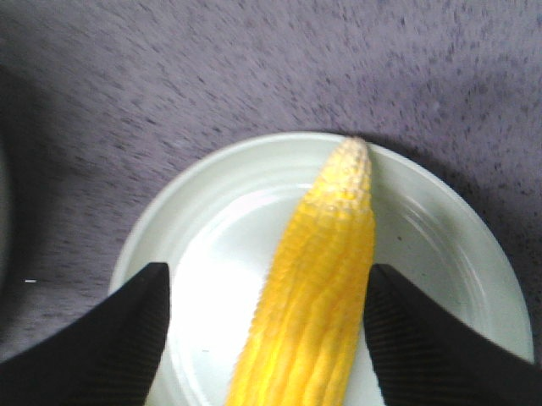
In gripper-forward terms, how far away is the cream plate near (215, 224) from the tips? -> 110 mm
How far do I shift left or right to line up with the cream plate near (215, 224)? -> left 30 mm
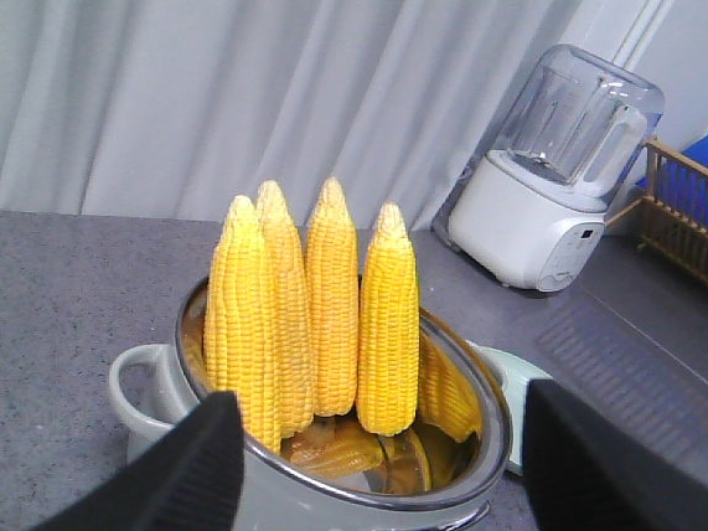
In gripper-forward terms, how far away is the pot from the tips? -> 156 mm
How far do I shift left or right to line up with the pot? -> right 4 mm
